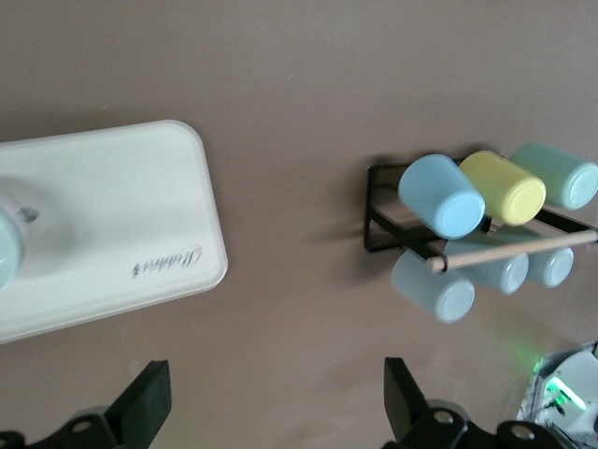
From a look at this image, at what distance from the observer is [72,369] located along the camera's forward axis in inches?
18.98

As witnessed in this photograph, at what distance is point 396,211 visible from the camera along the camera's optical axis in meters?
0.55

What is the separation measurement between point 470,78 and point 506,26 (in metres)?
0.08

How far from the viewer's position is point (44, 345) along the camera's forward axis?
457 mm

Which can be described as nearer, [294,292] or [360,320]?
[294,292]

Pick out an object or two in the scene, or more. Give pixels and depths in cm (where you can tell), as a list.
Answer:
- yellow cup (505,185): 40.0 cm
- tray (112,220): 42.4 cm
- white bowl (6,245)
- rod (509,251): 39.6 cm
- mint cup (559,174): 42.5 cm
- blue cup (439,195): 38.3 cm

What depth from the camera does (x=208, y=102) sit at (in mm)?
410

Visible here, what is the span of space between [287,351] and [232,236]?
8.98 inches

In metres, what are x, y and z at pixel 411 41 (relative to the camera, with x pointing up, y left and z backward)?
(0.237, -0.139, -0.456)

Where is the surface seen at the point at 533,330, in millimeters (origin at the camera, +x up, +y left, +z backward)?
(-225, -511, -790)

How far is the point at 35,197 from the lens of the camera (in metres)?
0.39

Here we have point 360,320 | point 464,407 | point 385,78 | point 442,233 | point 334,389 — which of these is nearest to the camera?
point 442,233

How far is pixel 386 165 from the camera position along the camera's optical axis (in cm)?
51.3

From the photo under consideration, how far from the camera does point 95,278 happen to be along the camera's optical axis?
1.454 feet

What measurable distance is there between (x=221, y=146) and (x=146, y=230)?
13.8cm

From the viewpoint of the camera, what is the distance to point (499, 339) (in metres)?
0.76

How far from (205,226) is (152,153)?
0.11m

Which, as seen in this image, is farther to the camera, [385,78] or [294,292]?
[294,292]
